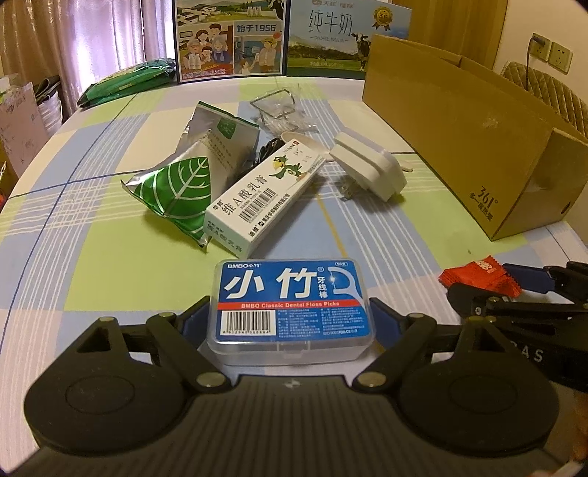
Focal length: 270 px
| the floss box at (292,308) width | 77 millimetres. |
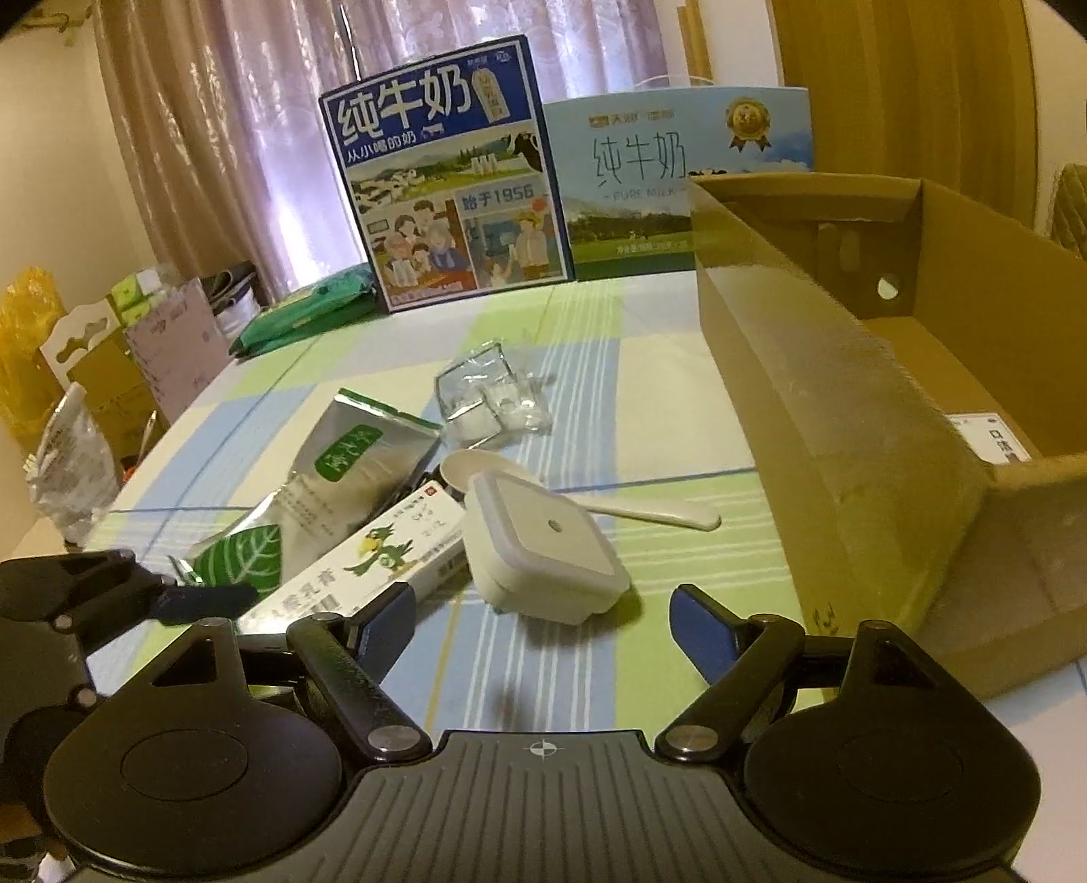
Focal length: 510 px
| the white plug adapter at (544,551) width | 74 millimetres. |
